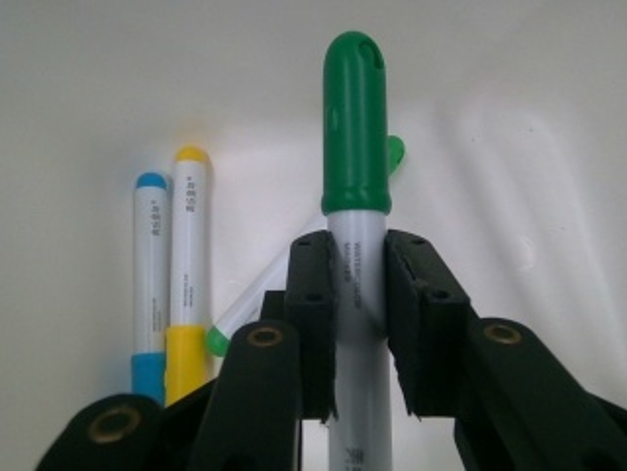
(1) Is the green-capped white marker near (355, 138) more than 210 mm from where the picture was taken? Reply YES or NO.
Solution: NO.
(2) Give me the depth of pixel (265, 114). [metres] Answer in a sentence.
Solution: Seen from the camera, pixel (265, 114) lies at a depth of 0.203 m.
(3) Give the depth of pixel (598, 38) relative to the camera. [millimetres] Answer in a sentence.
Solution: From the viewpoint of this photo, pixel (598, 38) is 167 mm away.
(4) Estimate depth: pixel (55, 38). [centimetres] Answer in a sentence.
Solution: Pixel (55, 38) has a depth from the camera of 14.6 cm.
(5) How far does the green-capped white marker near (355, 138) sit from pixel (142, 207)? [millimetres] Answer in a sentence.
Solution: The direct distance between pixel (142, 207) and the green-capped white marker near (355, 138) works out to 132 mm.
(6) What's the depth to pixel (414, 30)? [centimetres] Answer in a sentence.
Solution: From the viewpoint of this photo, pixel (414, 30) is 17.3 cm away.
